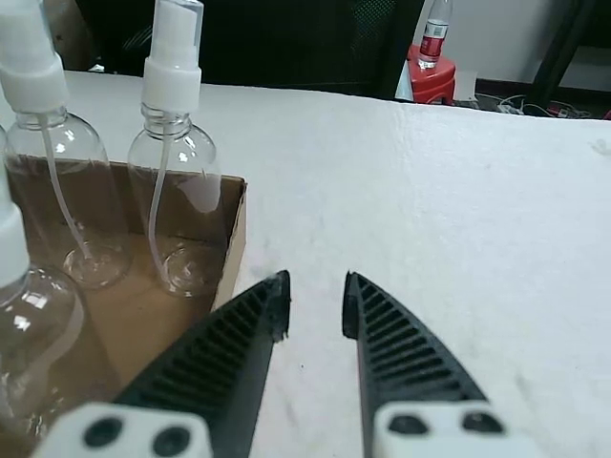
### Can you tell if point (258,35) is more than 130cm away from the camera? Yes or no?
No

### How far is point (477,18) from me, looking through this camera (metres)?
1.795

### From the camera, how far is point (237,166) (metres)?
0.423

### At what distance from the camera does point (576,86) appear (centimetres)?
191.6

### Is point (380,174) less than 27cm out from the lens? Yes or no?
No

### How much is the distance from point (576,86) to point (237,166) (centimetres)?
202.5

